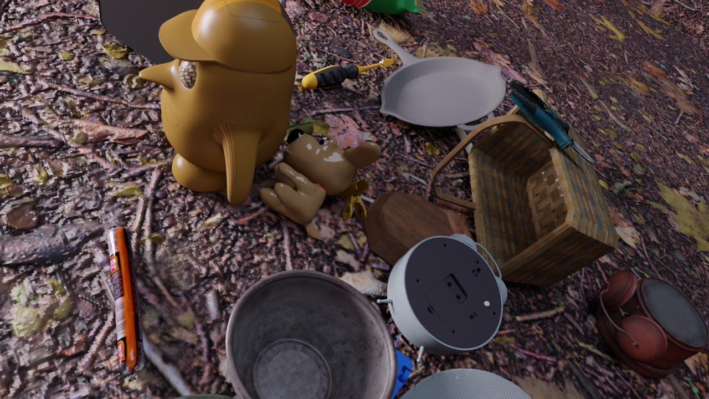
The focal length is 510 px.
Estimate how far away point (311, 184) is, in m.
0.523
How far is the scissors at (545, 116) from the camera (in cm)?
60.8
